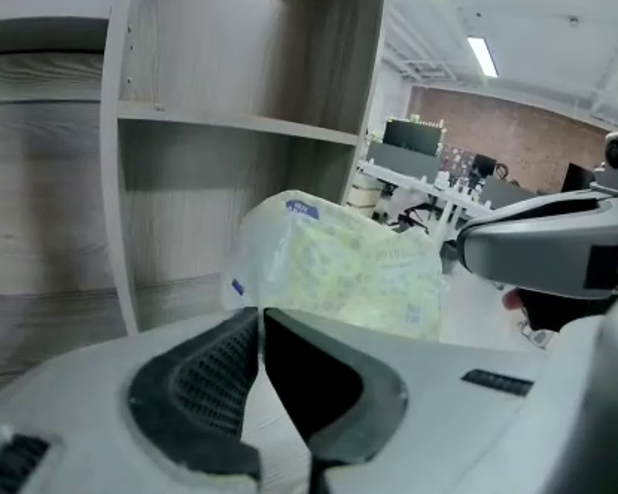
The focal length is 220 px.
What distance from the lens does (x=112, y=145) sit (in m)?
0.101

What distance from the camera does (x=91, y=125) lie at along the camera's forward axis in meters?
0.152

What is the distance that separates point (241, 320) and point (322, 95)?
29.6cm

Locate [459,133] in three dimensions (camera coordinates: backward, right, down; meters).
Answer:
(-3.697, 2.944, -1.969)

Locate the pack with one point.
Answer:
(355,268)

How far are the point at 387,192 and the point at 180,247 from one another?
2.866m

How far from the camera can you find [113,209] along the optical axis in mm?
123

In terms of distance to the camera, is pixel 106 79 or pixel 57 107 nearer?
pixel 106 79

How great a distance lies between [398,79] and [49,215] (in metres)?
5.195

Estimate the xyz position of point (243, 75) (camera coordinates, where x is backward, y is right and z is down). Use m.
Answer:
(-0.232, -0.077, -0.224)

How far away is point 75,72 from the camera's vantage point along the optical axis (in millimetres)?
103

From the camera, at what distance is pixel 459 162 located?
1.884 meters

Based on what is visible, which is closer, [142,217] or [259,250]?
[259,250]

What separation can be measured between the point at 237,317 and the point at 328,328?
0.132ft

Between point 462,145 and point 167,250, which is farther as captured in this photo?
point 462,145

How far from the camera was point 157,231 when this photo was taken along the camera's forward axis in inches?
10.82

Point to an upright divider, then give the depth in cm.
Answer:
(109, 118), 9.1 cm

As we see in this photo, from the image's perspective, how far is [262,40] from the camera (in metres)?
0.218

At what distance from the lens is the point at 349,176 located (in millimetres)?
269
